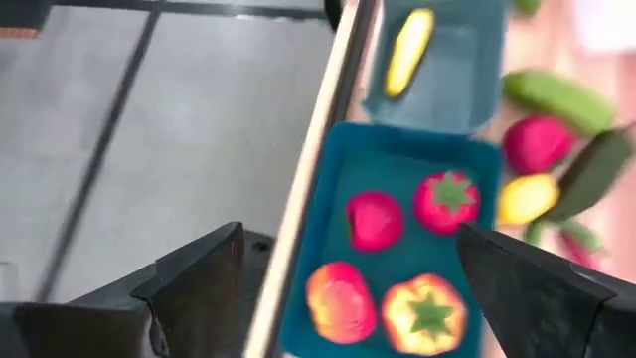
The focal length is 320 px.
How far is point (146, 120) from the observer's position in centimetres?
155.6

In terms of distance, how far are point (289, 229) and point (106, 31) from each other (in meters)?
2.030

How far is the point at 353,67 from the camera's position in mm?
443

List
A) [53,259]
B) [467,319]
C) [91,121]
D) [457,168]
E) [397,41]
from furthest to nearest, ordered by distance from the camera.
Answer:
[91,121]
[53,259]
[397,41]
[457,168]
[467,319]

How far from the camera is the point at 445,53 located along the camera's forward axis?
1.429 ft

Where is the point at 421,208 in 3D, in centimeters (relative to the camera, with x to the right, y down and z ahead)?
(10.6, 2.7, 34.1)

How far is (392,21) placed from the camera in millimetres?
430

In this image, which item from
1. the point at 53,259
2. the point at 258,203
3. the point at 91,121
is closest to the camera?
the point at 258,203

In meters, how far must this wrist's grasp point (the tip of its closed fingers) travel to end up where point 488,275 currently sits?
0.042

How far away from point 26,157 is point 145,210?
813 mm

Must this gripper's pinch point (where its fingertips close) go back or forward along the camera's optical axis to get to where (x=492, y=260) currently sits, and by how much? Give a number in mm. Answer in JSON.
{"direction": "back", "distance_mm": 22}

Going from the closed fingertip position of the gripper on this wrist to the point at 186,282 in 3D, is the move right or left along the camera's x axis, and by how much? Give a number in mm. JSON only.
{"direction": "left", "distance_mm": 40}

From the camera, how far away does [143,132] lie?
1.540 meters

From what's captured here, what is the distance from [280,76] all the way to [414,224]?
1252mm

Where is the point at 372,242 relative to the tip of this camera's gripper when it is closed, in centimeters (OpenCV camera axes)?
(4.2, 4.2, 22.4)

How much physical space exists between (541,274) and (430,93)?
39.2 centimetres

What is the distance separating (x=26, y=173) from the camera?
161.3cm

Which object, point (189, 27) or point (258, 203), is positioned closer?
point (258, 203)

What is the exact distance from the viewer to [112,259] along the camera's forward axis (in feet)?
4.558

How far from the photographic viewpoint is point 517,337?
0.259 ft

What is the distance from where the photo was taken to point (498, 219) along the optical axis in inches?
13.79

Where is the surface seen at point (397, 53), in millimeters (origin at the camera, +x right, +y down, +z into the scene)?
(100, -168, 417)

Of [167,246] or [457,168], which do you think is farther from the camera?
[167,246]

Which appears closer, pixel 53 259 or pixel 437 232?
pixel 437 232

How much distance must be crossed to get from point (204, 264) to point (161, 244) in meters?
1.461

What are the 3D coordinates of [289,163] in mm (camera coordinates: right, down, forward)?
(-132, -80, 1352)

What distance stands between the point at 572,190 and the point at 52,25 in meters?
2.610
